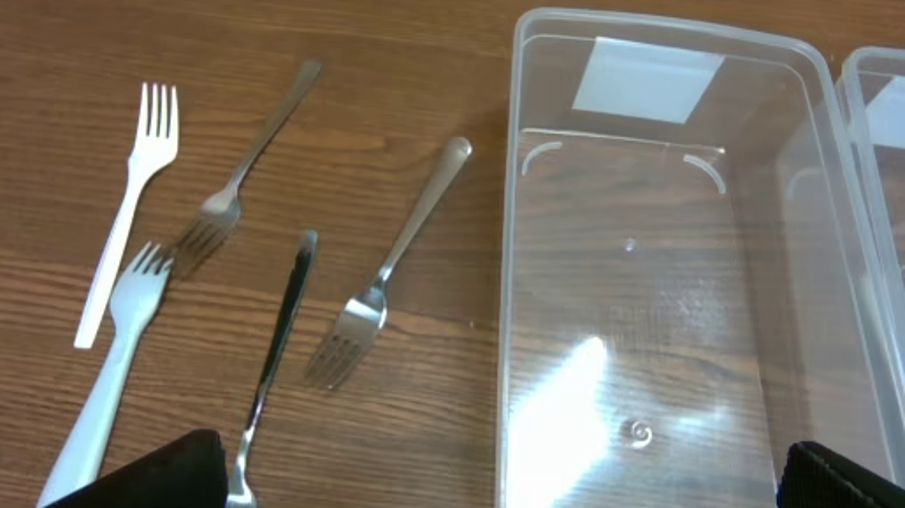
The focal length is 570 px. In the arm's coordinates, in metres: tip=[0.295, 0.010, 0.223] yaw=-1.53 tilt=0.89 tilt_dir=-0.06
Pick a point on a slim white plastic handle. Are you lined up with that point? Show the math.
Slim white plastic handle: at (136, 183)
Going straight down, the gripper lands at: (448, 500)
Gap right in the picture: about -0.204 m
Gap up in the picture: about 0.179 m
Picture right, in the arm's axes = (cos(yaw), sin(yaw)) = (cos(-1.53), sin(-1.53)) = (0.041, -0.999)
Picture up, in the arm's axes = (-sin(yaw), cos(yaw)) = (0.999, 0.041)
Move = gap right * picture right + gap up * picture up = -0.204 * (0.041, -0.999) + 0.179 * (0.999, 0.041) = (0.170, 0.211) m
New position = tip + move = (0.295, 0.010) + (0.170, 0.211) = (0.465, 0.221) m
Length of the move = sqrt(0.170^2 + 0.211^2) = 0.271 m
Lined up (within 0.02 m)? 0.271 >= 0.02, so no
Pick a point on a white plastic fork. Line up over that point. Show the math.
White plastic fork: at (159, 118)
Going straight down, the gripper lands at: (448, 500)
Gap right in the picture: about -0.203 m
Gap up in the picture: about 0.230 m
Picture right, in the arm's axes = (cos(yaw), sin(yaw)) = (cos(-1.53), sin(-1.53)) = (0.041, -0.999)
Picture up, in the arm's axes = (-sin(yaw), cos(yaw)) = (0.999, 0.041)
Move = gap right * picture right + gap up * picture up = -0.203 * (0.041, -0.999) + 0.230 * (0.999, 0.041) = (0.221, 0.212) m
New position = tip + move = (0.295, 0.010) + (0.221, 0.212) = (0.516, 0.222) m
Length of the move = sqrt(0.221^2 + 0.212^2) = 0.306 m
Lined up to begin with (within 0.02 m)? 0.306 >= 0.02, so no
